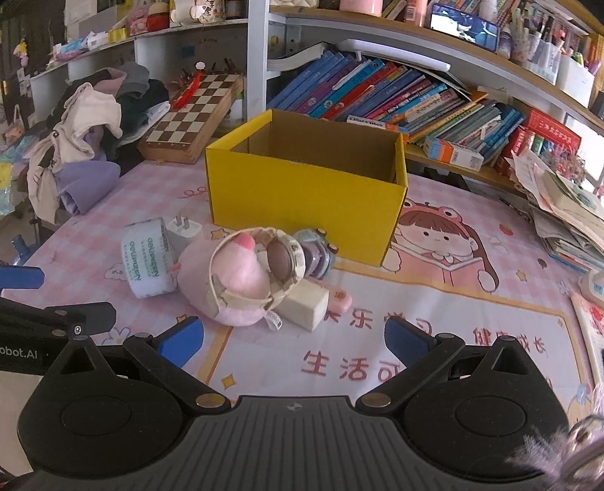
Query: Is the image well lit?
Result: Yes, the scene is bright enough to see the objects on the desk clearly.
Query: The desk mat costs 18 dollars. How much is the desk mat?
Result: 18 dollars
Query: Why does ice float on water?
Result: Ice floats because it is less dense than liquid water.
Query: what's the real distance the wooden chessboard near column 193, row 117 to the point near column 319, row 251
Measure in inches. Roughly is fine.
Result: 18 in
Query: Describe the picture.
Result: A black robot gripper faces a cluttered desk with an open yellow box, a pile of small items on a pink mat, and shelves of books behind.
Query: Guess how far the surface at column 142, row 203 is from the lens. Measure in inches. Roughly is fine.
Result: 17 in
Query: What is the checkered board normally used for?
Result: It is normally used for playing board games such as chess.
